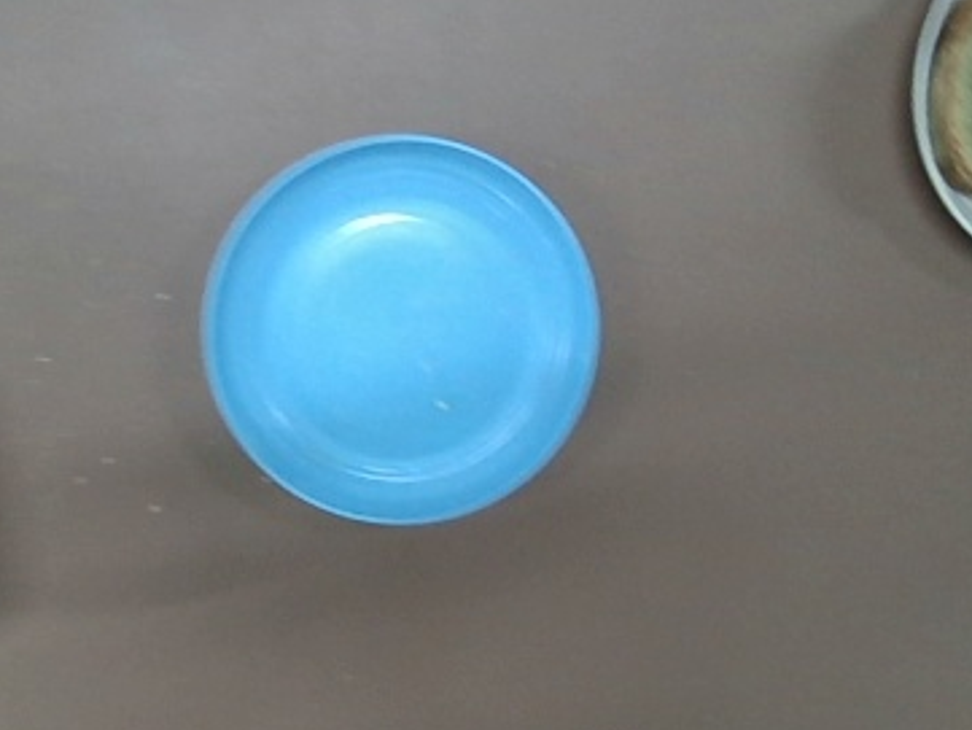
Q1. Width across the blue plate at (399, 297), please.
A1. about 20.1 centimeters

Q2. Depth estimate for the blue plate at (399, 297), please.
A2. about 54.4 centimeters

